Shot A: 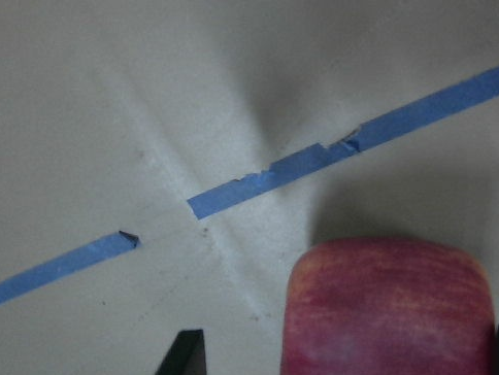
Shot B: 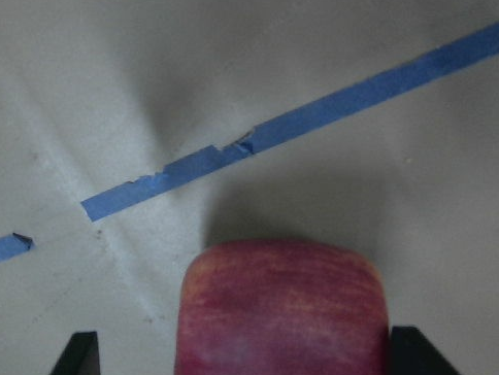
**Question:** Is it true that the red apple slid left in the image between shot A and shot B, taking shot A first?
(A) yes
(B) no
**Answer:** A

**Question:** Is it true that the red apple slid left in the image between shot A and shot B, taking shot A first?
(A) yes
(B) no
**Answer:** A

